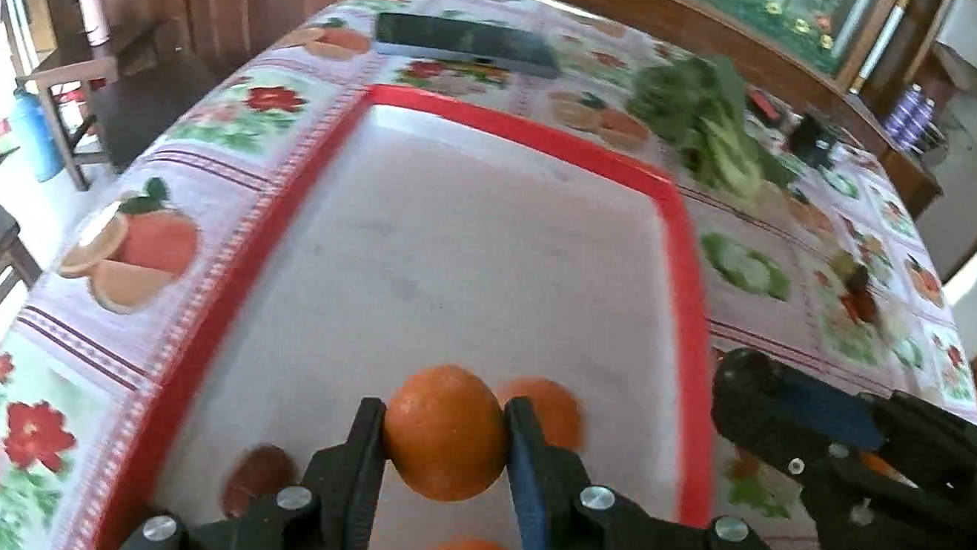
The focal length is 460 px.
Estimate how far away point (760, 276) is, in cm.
26.4
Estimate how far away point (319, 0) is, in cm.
107.9
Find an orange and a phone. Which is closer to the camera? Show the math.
Orange: at (443, 422), depth ≈ 10.2 cm
Phone: at (402, 33), depth ≈ 34.5 cm
Compare the depths: 10.2 < 34.5
Closer to the camera: orange
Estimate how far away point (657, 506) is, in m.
0.165
